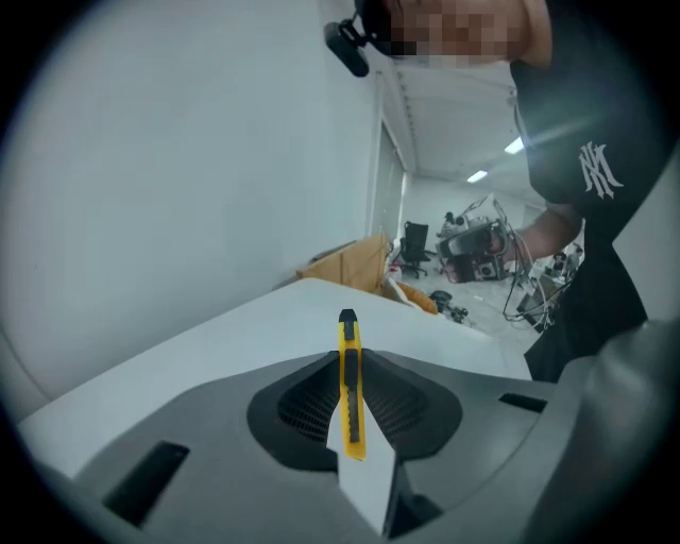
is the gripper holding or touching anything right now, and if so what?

A yellow and black utility knife

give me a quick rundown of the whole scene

A fisheye view looks past the gripper, which has a yellow and black box cutter at its jaws, over a white table next to a plain pale wall. On the right, a person in a dark t-shirt with a white logo is holding a device with cables. Behind them is a bright room with ceiling lights, an office chair, a cardboard-coloured box or panel and assorted equipment.

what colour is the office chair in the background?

Black

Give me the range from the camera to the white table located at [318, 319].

Around 12.9 inches.

